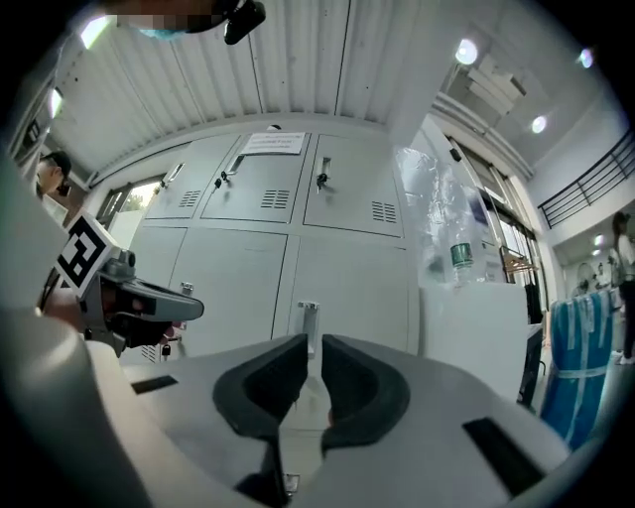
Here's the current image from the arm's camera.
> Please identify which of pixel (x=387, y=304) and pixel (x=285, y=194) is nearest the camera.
In this photo, of pixel (x=387, y=304) and pixel (x=285, y=194), the one closer to the camera is pixel (x=387, y=304).
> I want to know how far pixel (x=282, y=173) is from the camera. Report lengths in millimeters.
Seen from the camera, pixel (x=282, y=173) lies at a depth of 391 mm.
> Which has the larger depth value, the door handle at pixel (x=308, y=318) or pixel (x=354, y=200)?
Of the door handle at pixel (x=308, y=318) and pixel (x=354, y=200), the one sitting further away is pixel (x=354, y=200).
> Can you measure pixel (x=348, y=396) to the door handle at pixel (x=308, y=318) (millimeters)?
Pixel (x=348, y=396) and the door handle at pixel (x=308, y=318) sit about 215 mm from each other.
